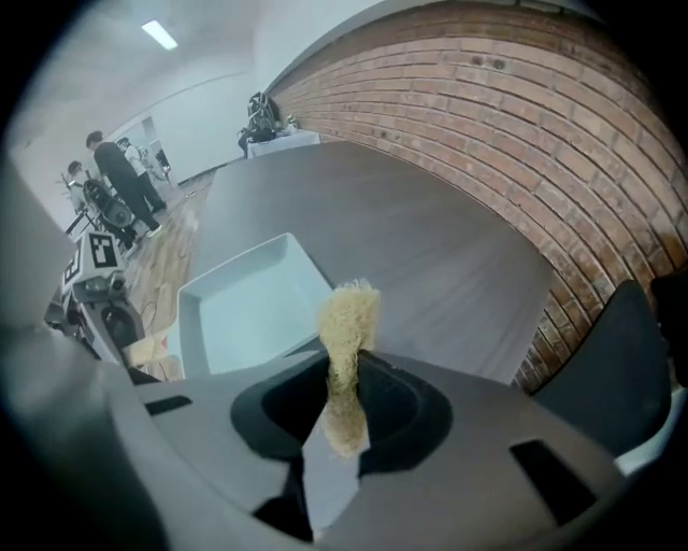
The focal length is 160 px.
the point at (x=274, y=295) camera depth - 22.2 centimeters
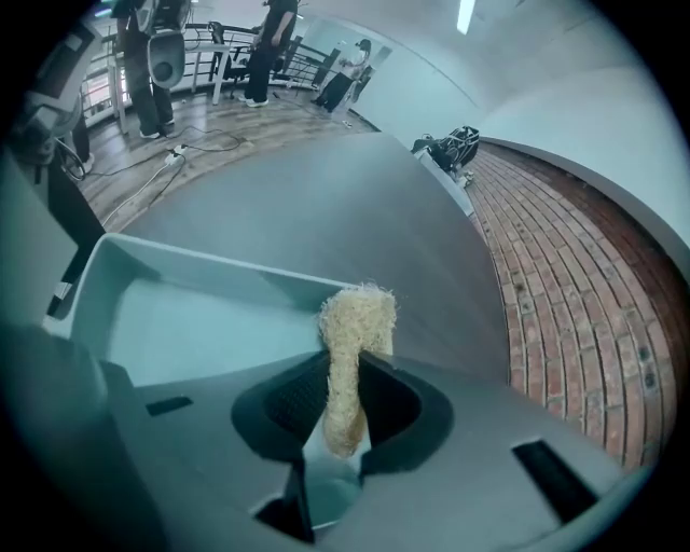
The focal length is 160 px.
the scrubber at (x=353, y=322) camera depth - 10.8 centimeters
